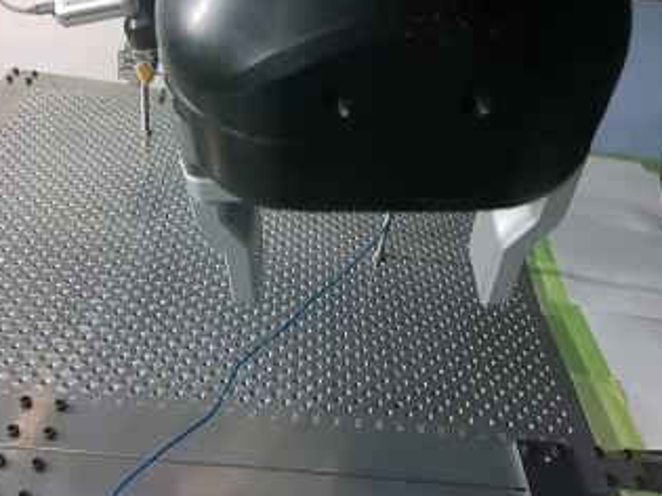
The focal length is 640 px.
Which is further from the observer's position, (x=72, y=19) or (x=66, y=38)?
(x=66, y=38)

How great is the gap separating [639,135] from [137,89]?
924mm

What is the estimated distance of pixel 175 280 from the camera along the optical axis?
2.339 feet

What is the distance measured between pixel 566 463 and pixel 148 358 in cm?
40.7

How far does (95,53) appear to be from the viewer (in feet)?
4.98

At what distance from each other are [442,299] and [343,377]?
0.602 feet

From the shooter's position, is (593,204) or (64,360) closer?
(64,360)

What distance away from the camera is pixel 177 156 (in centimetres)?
92.7

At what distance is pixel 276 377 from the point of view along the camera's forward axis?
2.042ft

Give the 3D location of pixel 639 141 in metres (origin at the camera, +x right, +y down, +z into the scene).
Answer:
(0.581, -0.199, 1.223)

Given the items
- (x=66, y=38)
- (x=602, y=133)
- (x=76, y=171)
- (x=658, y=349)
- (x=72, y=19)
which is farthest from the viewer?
(x=66, y=38)

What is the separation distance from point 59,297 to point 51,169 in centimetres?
26.0

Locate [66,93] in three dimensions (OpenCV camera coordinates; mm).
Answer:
(-422, -246, 1024)

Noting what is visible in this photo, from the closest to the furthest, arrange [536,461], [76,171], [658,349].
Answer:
[536,461]
[658,349]
[76,171]

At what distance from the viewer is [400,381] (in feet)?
2.11

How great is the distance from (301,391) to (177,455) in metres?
0.13

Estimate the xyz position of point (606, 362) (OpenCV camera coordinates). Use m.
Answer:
(0.306, 0.128, 0.714)

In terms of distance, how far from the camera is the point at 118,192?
0.83m

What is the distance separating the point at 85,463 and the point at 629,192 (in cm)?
92.0

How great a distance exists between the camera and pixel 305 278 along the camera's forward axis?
2.461 feet

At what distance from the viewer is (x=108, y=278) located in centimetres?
69.8

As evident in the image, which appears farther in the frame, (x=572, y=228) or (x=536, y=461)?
(x=572, y=228)

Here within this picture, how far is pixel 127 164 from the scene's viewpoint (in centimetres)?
88.6
